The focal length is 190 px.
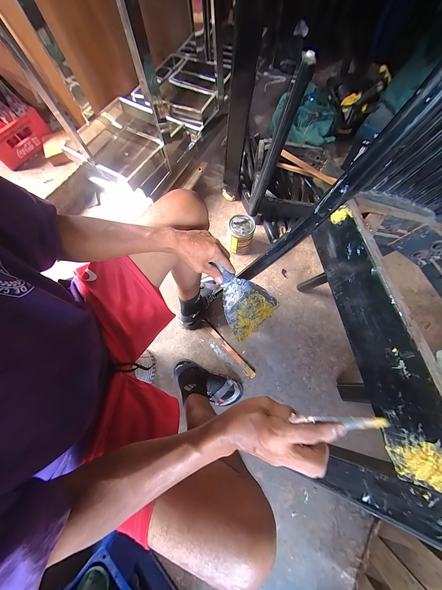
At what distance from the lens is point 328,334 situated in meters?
0.71

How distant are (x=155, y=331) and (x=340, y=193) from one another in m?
0.44

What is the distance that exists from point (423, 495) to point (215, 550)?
0.23 meters

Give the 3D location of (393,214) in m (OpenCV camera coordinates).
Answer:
(0.276, -0.129, 0.308)

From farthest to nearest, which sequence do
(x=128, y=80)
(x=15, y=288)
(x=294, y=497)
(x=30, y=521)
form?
(x=128, y=80), (x=294, y=497), (x=15, y=288), (x=30, y=521)

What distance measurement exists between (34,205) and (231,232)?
1.830ft

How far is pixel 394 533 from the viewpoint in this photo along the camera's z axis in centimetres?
51.1

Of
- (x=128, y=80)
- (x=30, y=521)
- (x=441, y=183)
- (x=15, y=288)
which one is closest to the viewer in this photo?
(x=30, y=521)

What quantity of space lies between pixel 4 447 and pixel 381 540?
858 millimetres

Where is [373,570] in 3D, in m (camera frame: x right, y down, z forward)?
(0.393, 0.707, 0.496)

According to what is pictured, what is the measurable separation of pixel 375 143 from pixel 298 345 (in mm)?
607

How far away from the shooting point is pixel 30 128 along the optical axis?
84.0 centimetres

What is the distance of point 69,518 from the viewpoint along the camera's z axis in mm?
197

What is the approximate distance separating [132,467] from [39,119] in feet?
4.44

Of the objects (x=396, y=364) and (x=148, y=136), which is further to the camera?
(x=148, y=136)

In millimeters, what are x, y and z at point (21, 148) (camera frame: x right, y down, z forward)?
(-899, -658, 869)

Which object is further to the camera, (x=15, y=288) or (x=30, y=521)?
(x=15, y=288)

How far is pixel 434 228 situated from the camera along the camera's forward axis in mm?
368

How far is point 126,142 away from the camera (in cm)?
102.5

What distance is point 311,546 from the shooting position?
1.758 ft

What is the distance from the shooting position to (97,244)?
310 millimetres

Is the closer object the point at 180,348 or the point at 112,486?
the point at 112,486

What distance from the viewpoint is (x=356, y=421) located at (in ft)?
0.69
